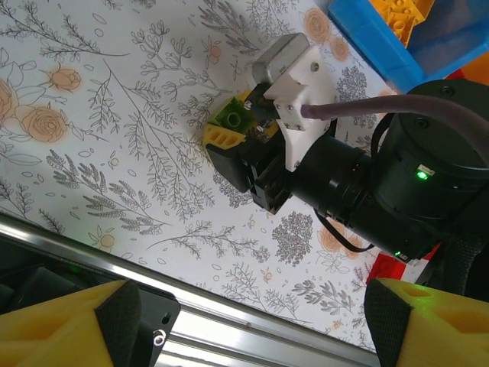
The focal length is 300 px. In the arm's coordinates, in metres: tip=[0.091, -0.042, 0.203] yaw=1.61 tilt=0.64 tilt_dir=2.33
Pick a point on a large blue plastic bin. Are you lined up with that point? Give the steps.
Large blue plastic bin: pixel (452, 37)
Where the gripper would land, going straight down: (143, 215)
Error right in the picture ≈ 0.345 m
Error up in the picture ≈ 0.193 m
Picture right, in the arm's axes = (cos(yaw), sin(yaw)) = (cos(1.61), sin(1.61)) = (-0.039, 0.999)
Picture up, in the arm's axes = (-sin(yaw), cos(yaw)) = (-0.999, -0.039)
Move = error right × picture right + error up × picture up = 0.345 × (-0.039, 0.999) + 0.193 × (-0.999, -0.039) = (-0.206, 0.337) m
Goal = tip + move = (0.091, -0.042) + (-0.206, 0.337) = (-0.115, 0.295) m
Distance to move = √((-0.206)² + 0.337²) = 0.395 m
Lined up (within 0.02 m)? 0.395 ≥ 0.02, so no
